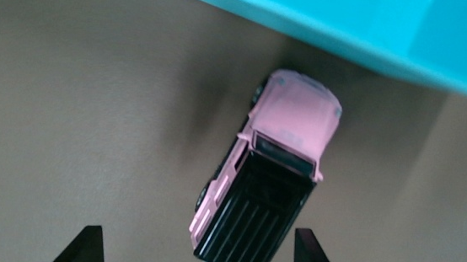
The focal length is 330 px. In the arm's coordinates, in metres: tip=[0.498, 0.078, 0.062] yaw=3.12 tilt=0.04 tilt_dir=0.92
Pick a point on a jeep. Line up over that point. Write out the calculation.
Jeep: at (265, 179)
Spot straight below the gripper: (206, 203)
Gap right in the picture ~ 0.035 m
Gap up in the picture ~ 0.021 m
Picture right, in the arm's axes = (cos(yaw), sin(yaw)) = (cos(3.12), sin(3.12)) = (-1.000, 0.022)
Picture up, in the arm's axes = (-sin(yaw), cos(yaw)) = (-0.022, -1.000)
Move = gap right * picture right + gap up * picture up = 0.035 * (-1.000, 0.022) + 0.021 * (-0.022, -1.000) = (-0.035, -0.020) m
Goal = tip + move = (0.498, 0.078) + (-0.035, -0.020) = (0.463, 0.058) m
Length of the move = sqrt((-0.035)**2 + (-0.020)**2) = 0.040 m
Lined up to begin with (within 0.02 m)? 0.040 >= 0.02, so no
